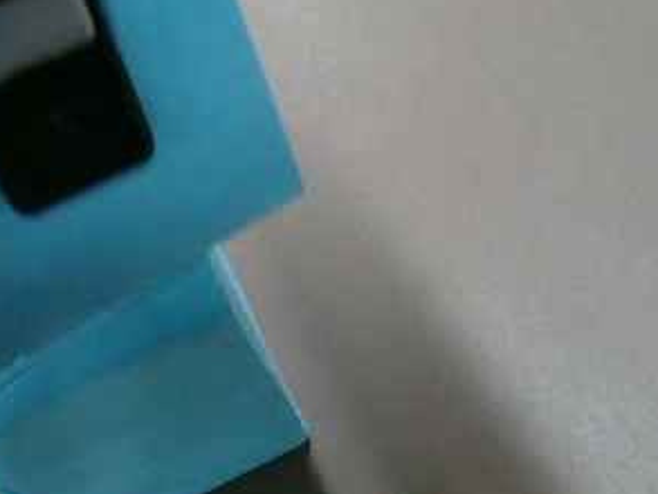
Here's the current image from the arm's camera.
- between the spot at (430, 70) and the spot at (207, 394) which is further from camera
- The farther one is the spot at (430, 70).
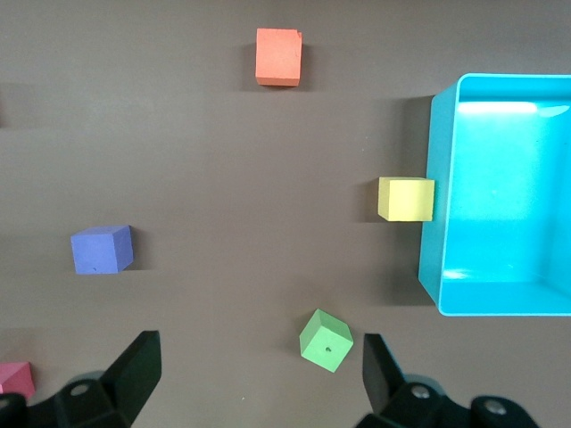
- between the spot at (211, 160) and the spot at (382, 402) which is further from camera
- The farther one is the spot at (211, 160).
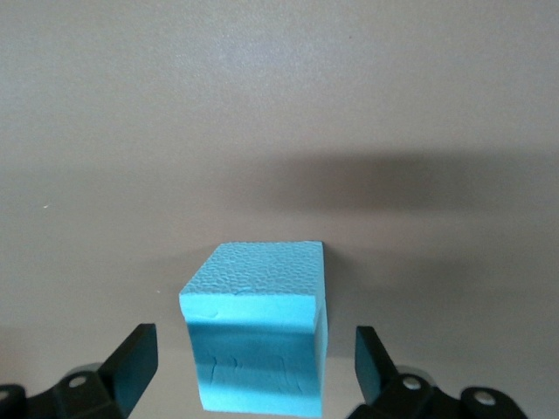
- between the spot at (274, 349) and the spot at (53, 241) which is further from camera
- The farther one is the spot at (53, 241).
